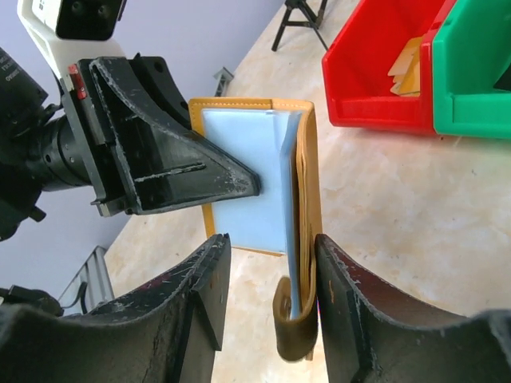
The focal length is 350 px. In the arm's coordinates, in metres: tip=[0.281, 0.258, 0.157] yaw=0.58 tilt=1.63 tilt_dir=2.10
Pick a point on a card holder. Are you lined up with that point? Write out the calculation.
Card holder: at (261, 128)
Where the gripper would land if lowered straight down: (410, 342)
Offset right in the picture ~ 0.000 m
Offset up in the picture ~ 0.077 m
Picture right, in the arm's axes = (cos(yaw), sin(yaw)) = (cos(0.58), sin(0.58)) = (0.836, 0.548)
Picture up, in the arm's axes = (-sin(yaw), cos(yaw)) = (-0.548, 0.836)
Move = offset right * picture right + offset up * picture up = 0.000 * (0.836, 0.548) + 0.077 * (-0.548, 0.836) = (-0.042, 0.064) m
New position = tip + move = (0.281, 0.258) + (-0.042, 0.064) = (0.239, 0.322) m
Distance to move = sqrt((-0.042)**2 + 0.064**2) = 0.077 m
Lined up (within 0.02 m)? 0.077 >= 0.02, so no
